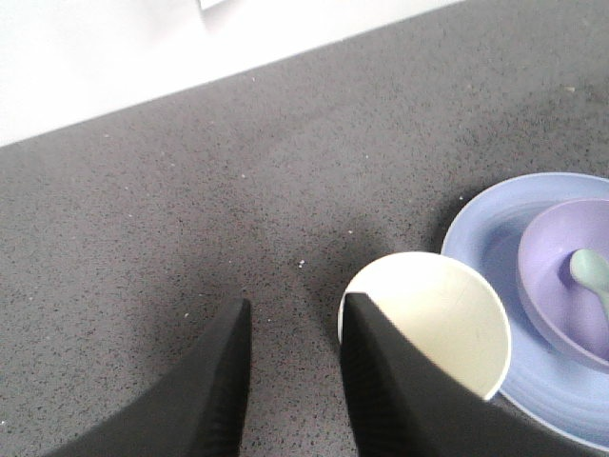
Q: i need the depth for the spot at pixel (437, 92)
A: Approximately 52.4 centimeters
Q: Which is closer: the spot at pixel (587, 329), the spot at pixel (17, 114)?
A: The spot at pixel (587, 329)
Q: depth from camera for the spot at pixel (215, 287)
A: Approximately 41.2 centimeters
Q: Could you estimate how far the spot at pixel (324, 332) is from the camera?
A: Approximately 38.0 centimeters
